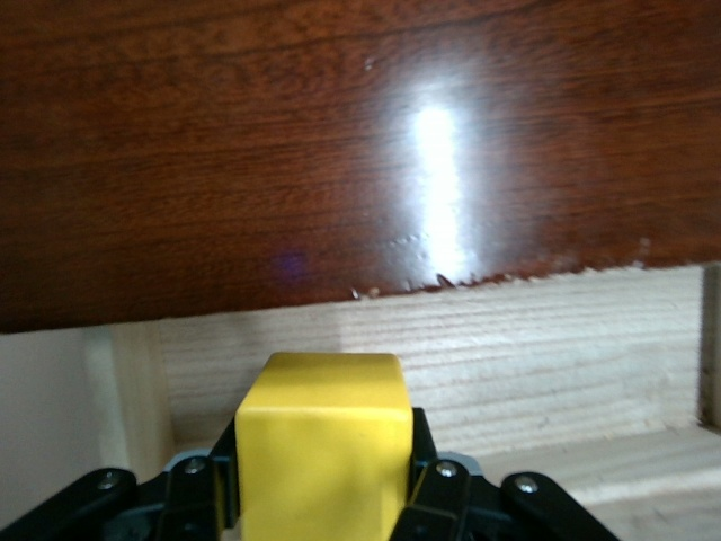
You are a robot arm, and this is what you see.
Question: how far is it the block at (323,440) to the point at (44,321)
Answer: about 89 millimetres

Question: Compute the depth of the point at (43,303) in camera coordinates.
Answer: about 126 millimetres

Question: Depth estimate for the block at (323,440), please.
Answer: about 128 millimetres

Question: Depth reading at the point at (418,328)?
Answer: about 235 millimetres

